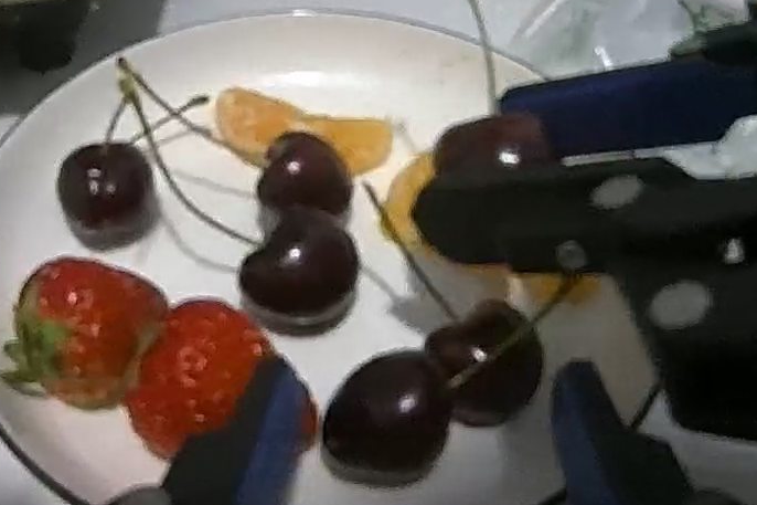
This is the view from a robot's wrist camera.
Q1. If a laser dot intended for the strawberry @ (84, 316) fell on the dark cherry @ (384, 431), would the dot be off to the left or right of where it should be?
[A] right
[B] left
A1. [A]

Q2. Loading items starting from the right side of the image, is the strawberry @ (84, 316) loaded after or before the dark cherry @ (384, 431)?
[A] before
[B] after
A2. [B]

